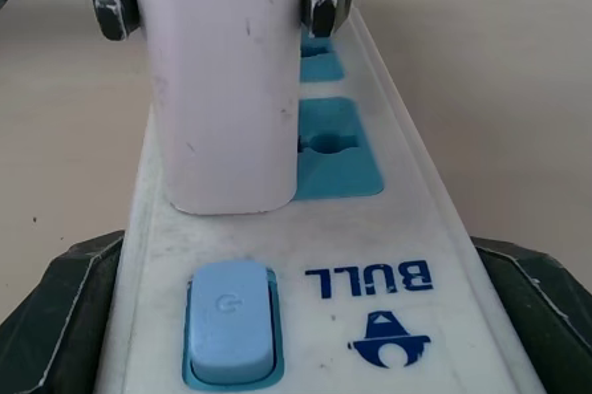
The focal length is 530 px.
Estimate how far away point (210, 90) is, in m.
0.076
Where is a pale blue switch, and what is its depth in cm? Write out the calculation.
Position in the image: (232, 352)
Opposite edges: (189, 323), (271, 323)
Apparent size = 271 − 189 = 82 px
True size ≈ 1.1 cm
Distance from the camera = focal length × true size ÷ apparent size = 530 × 1.1 ÷ 82 = 7.1 cm
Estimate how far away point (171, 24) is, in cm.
7.1
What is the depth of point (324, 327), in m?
0.072
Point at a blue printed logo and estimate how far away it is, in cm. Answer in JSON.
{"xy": [385, 330], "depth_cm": 7.0}
